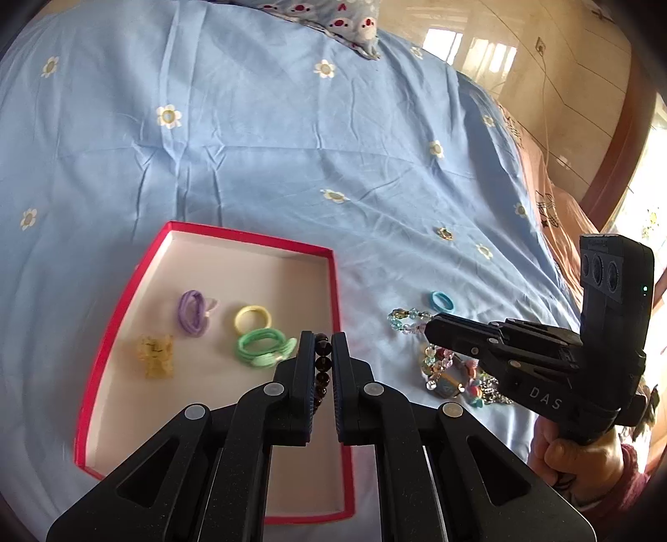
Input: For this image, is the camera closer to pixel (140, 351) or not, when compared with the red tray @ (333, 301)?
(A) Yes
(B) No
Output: A
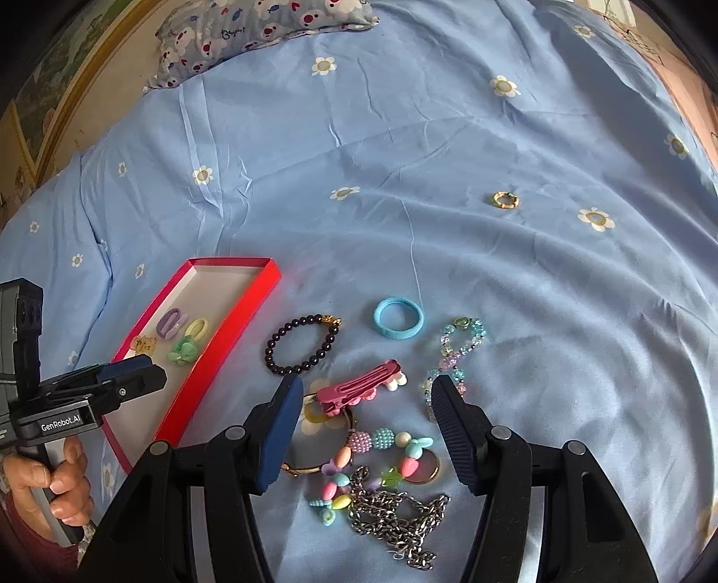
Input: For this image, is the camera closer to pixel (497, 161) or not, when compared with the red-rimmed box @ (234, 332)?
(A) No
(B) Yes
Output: A
